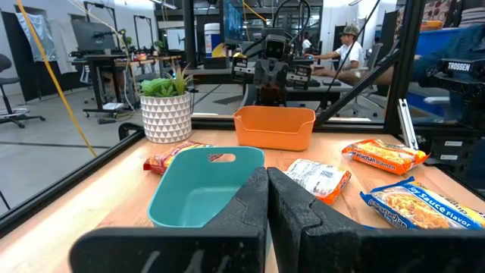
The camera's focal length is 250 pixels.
Gust hitting the packet at (322, 178) on its centre-facing side: would it move left or right in the photo?
Answer: Right
If I push the packet at (322, 178) from its left side, will it move toward the centre or away from the centre of the photo?
Answer: Away from the centre
